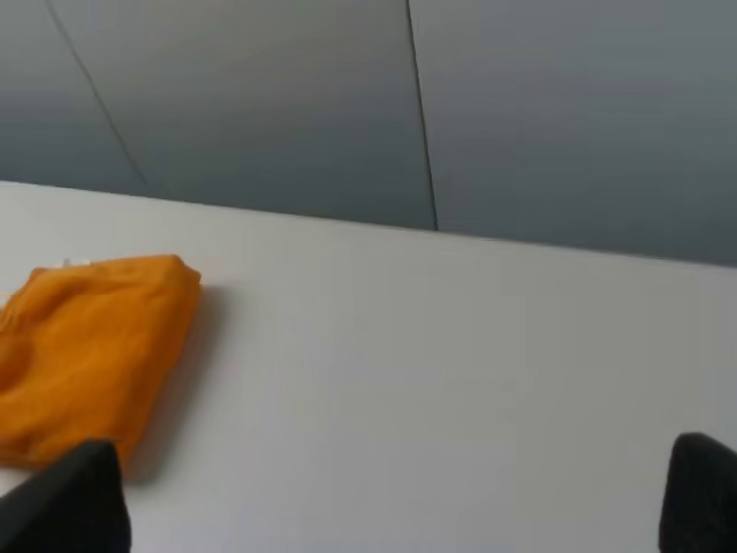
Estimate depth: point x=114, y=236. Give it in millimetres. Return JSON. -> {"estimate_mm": 649}
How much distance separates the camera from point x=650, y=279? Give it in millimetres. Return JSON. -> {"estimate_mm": 527}
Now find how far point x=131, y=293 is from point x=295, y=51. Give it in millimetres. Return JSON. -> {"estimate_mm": 330}
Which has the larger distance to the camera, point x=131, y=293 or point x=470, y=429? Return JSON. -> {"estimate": "point x=131, y=293"}
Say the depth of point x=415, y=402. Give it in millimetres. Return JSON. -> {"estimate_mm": 497}
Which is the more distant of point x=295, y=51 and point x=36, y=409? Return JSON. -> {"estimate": "point x=295, y=51"}
